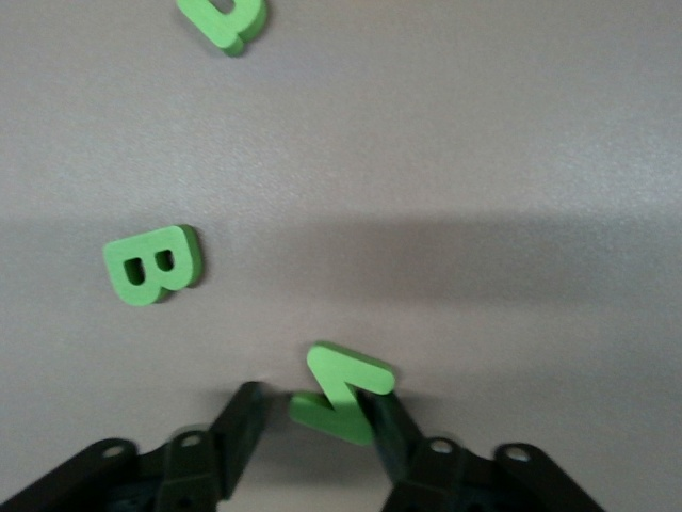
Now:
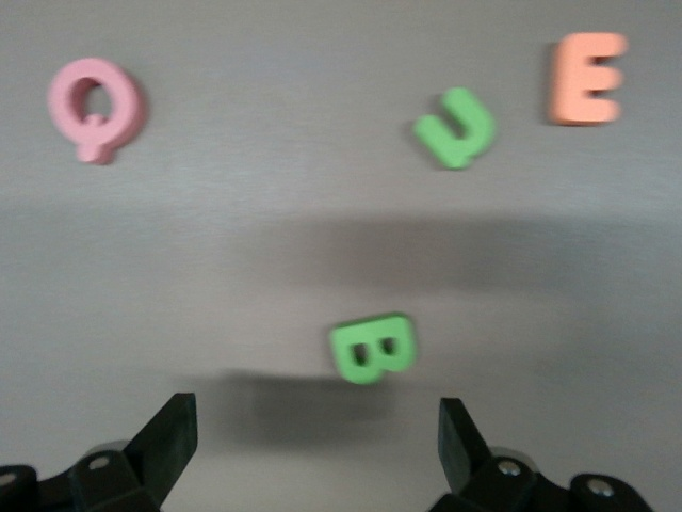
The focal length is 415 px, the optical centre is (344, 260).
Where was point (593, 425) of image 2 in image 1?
[419, 352]
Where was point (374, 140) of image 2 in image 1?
[145, 26]
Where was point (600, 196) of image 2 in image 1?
[406, 78]
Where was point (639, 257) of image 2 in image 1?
[458, 149]
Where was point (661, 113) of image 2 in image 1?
out of view
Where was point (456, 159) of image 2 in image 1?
[224, 38]
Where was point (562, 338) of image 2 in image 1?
[375, 250]
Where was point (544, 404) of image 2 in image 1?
[360, 329]
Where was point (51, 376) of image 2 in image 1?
out of view
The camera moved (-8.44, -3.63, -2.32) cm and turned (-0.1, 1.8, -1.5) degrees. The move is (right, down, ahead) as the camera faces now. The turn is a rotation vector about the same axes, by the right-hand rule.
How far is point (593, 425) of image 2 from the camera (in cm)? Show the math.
Match in image 1: (419, 352)
Lens distortion: small
Corrected for the turn = (419, 352) rotated by (0.1, -1.8, 1.5) degrees = (403, 353)
Parallax in x = 403 - 593 = -190 px
Pixels from centre = 403 - 344 = 59 px
Depth = (focal length * move right - pixels from centre * move ahead) / parallax = (415 * (-8.44) - 59 * (-2.32)) / (-190) = (-3502.6 - (-136.88)) / (-190) = -3365.72 / (-190) = 17.7 cm
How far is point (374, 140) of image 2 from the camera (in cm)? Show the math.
Match in image 1: (145, 26)
Lens distortion: small
Corrected for the turn = (145, 26) rotated by (0.1, -1.8, 1.5) degrees = (135, 16)
Parallax in x = 135 - 374 = -239 px
Pixels from centre = 135 - 344 = -209 px
Depth = (focal length * move right - pixels from centre * move ahead) / parallax = (415 * (-8.44) - (-209) * (-2.32)) / (-239) = (-3502.6 - 484.88) / (-239) = -3987.48 / (-239) = 16.7 cm
